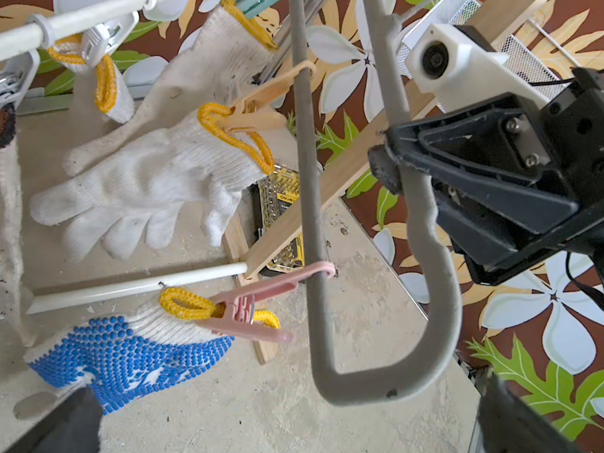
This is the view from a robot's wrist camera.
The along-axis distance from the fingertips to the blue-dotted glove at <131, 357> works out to 12.3 centimeters.
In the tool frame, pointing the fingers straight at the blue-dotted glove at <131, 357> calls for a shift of 11.0 centimeters left and 12.5 centimeters down.
